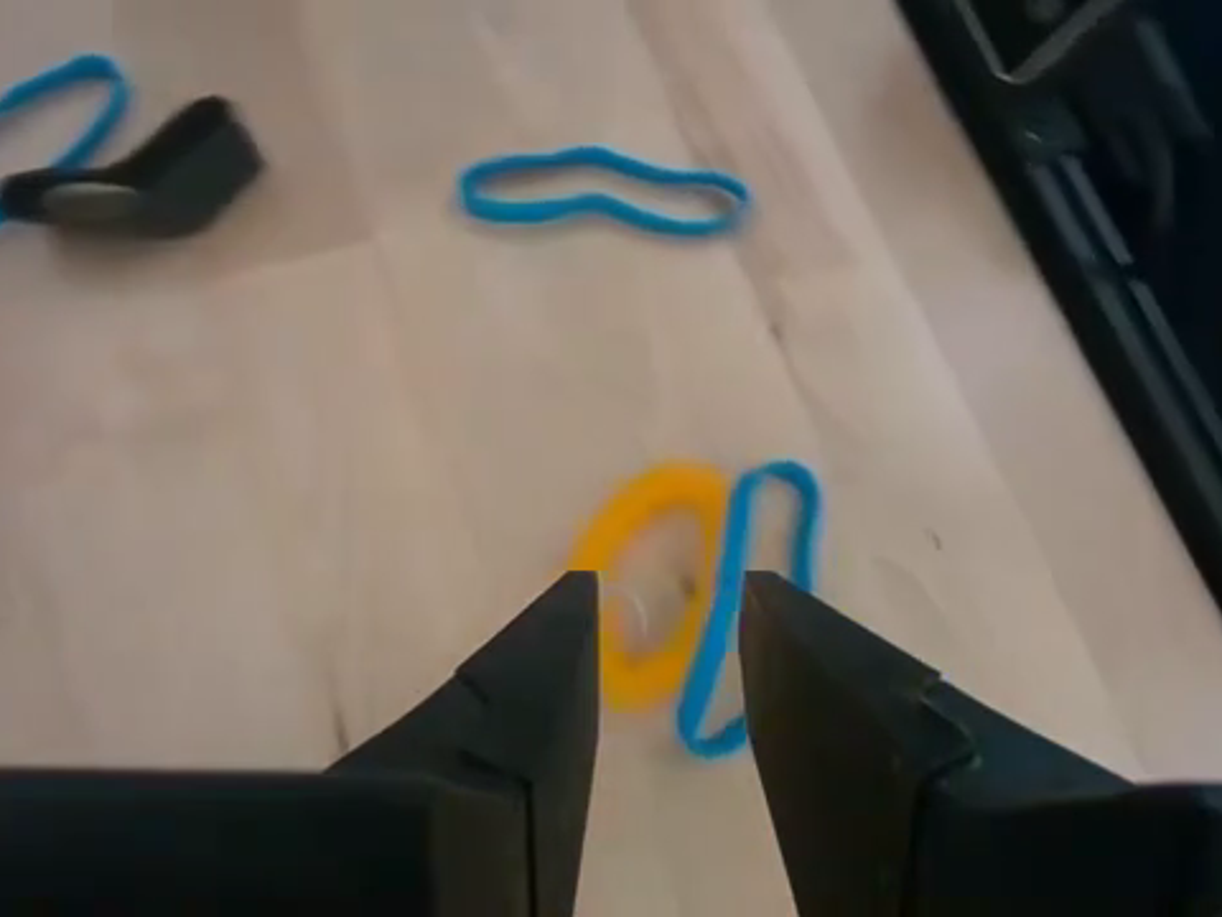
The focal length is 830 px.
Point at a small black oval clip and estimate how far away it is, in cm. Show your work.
Pixel: (156, 194)
Endpoints: (51, 225), (254, 143)
Span in pixels = √((254 - 51)² + (225 - 143)²) = 219 px
True span ≈ 5.0 cm
Distance = focal length · true span / span in pixels = 830 · 5.0 / 219 = 18.9 cm
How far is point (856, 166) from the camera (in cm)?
24.9
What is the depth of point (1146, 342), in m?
0.246
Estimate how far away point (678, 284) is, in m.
0.227
